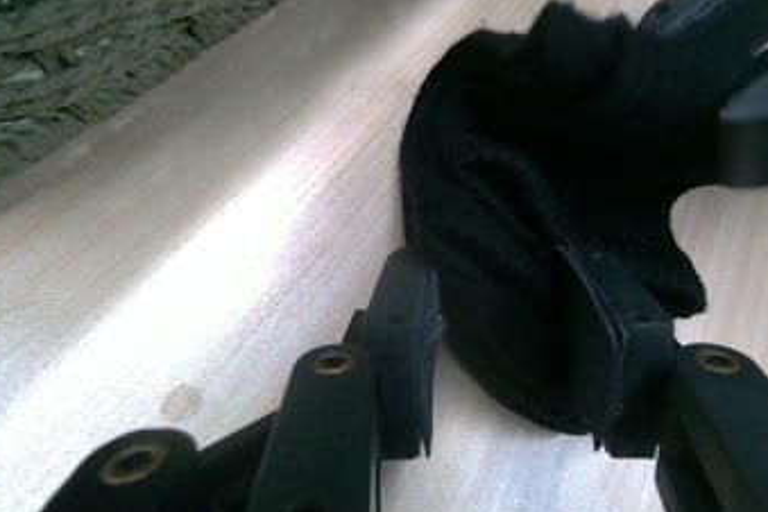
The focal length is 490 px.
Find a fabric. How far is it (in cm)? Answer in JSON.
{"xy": [558, 143], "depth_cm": 9.2}
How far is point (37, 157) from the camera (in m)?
0.09
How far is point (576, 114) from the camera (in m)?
0.09
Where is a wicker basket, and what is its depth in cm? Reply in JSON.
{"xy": [78, 41], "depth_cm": 8.1}
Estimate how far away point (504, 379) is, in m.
0.09
